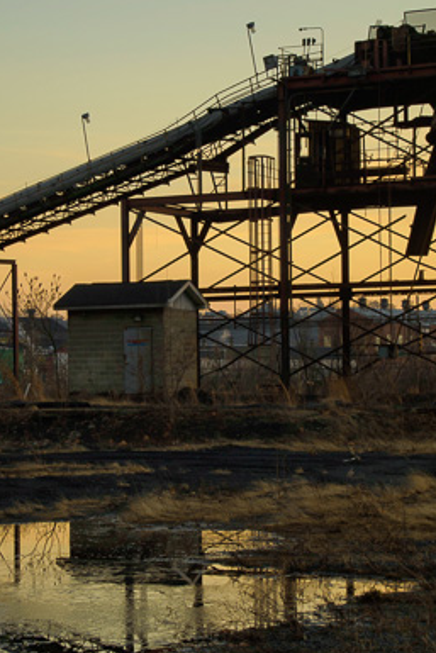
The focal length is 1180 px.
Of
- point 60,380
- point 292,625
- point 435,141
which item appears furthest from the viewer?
point 60,380

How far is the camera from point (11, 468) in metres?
21.9

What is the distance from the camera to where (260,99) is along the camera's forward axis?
3598cm

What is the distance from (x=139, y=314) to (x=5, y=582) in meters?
26.7

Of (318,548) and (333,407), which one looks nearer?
(318,548)

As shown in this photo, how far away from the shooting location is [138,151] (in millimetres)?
35666

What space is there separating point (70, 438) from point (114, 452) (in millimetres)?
2692

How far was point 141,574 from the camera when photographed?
11.9 meters

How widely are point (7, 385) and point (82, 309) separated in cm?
766

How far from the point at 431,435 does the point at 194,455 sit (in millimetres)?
5701

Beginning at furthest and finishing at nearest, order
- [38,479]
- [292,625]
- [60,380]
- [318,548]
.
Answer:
[60,380]
[38,479]
[318,548]
[292,625]

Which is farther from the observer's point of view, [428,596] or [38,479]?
[38,479]

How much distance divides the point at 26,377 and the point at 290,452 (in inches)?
913

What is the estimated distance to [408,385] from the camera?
4443cm

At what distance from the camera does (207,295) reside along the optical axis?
126 ft

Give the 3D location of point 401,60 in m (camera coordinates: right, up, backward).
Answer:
(5.22, 7.62, -34.66)

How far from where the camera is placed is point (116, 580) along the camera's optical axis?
1155 centimetres

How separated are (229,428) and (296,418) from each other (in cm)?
161

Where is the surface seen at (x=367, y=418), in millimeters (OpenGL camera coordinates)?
(3498, -2173, -28035)

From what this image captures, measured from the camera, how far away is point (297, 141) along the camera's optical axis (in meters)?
36.2

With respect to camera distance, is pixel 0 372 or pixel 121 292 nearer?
pixel 121 292

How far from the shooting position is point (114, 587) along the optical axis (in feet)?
36.7

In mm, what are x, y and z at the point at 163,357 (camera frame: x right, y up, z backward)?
(-1763, -993, -37905)
